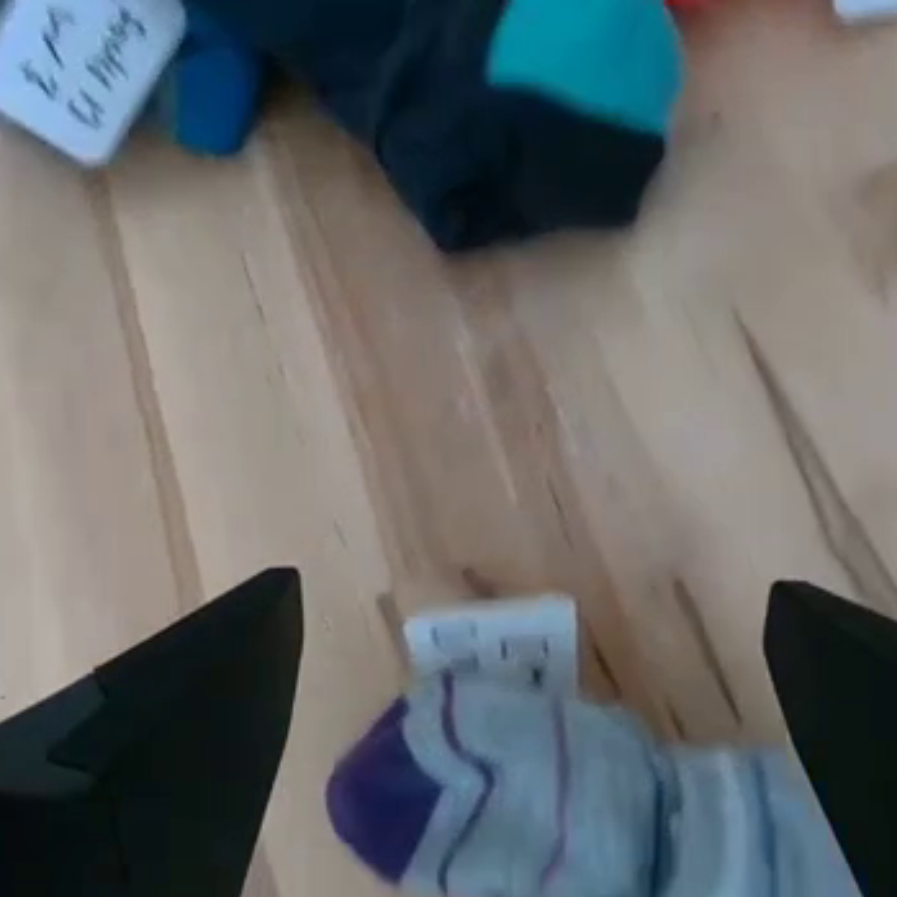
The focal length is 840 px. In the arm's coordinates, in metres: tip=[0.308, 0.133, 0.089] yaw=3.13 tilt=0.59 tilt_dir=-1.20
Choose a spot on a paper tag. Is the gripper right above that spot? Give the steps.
Paper tag: pixel (494, 638)
Where the gripper would land: (604, 616)
Error right in the picture ≈ -0.020 m
Error up in the picture ≈ -0.005 m
Picture right, in the arm's axes = (cos(yaw), sin(yaw)) = (cos(3.13), sin(3.13)) = (-1.000, 0.012)
Picture up, in the arm's axes = (-sin(yaw), cos(yaw)) = (-0.012, -1.000)
Move = error right × picture right + error up × picture up = -0.020 × (-1.000, 0.012) + (-0.005) × (-0.012, -1.000) = (0.020, 0.005) m
New position = tip + move = (0.308, 0.133) + (0.020, 0.005) = (0.328, 0.138) m
Length of the move = √(0.020² + 0.005²) = 0.021 m
Lined up (within 0.02 m)? 0.021 ≥ 0.02, so no
